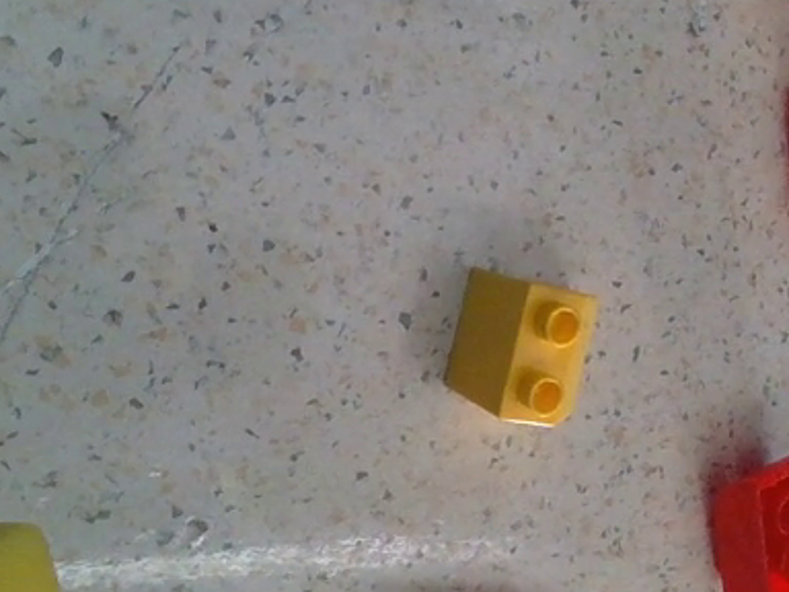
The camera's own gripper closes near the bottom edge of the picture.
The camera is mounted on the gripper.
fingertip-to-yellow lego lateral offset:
right 1.6cm
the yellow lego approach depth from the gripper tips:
8.5cm
